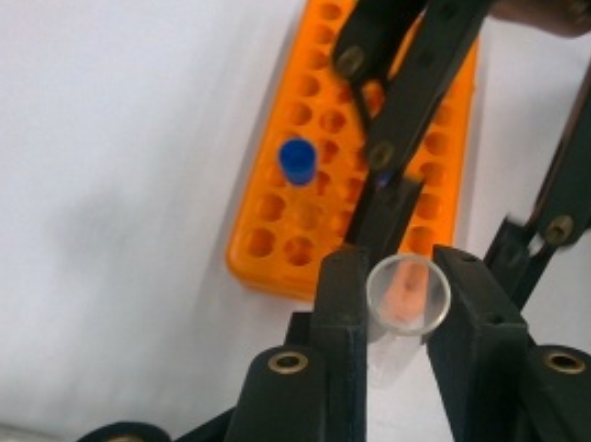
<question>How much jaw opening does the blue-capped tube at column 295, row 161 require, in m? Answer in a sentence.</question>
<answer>To fit around the blue-capped tube at column 295, row 161, the fingers should spread 0.014 meters.</answer>
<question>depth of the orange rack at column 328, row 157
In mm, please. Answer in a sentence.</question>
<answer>From the viewpoint of this photo, the orange rack at column 328, row 157 is 297 millimeters away.</answer>
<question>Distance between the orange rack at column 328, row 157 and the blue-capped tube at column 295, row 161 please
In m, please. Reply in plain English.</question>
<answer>Straight-line distance, the orange rack at column 328, row 157 to the blue-capped tube at column 295, row 161: 0.105 meters.</answer>
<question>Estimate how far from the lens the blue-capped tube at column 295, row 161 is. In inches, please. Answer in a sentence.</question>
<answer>From the lens, the blue-capped tube at column 295, row 161 is about 7.7 inches away.</answer>
